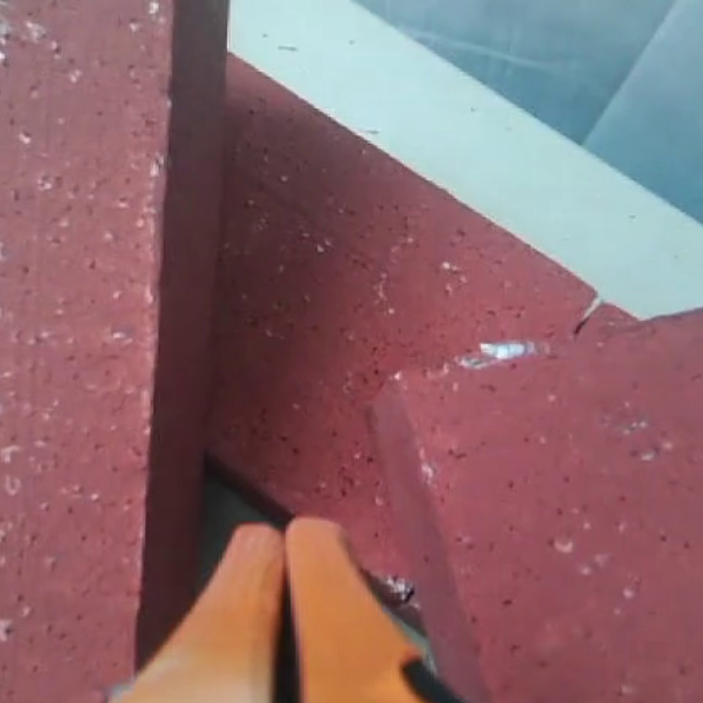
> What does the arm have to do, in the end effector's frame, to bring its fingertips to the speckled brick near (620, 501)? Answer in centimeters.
7.7 to the right / 2.5 down / 6.8 forward
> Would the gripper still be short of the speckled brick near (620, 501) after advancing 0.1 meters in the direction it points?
nope
